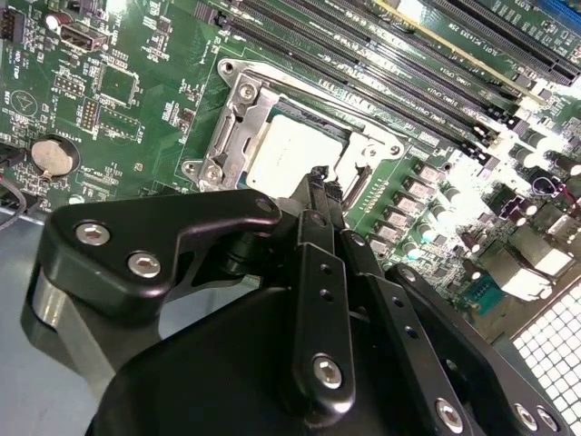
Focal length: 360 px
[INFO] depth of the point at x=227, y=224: 9.7cm.
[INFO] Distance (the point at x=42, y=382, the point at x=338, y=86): 17.9cm.
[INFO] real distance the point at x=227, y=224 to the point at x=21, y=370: 11.5cm.
